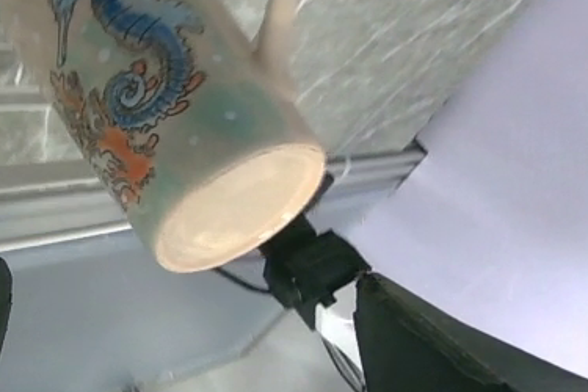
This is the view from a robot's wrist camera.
Question: Tell me whether the white cup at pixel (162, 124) sits left of the fingers.
Answer: Yes.

Question: Quick check: fingertips to the white cup, along the approach axis, how far in meters?
Answer: 0.073m.

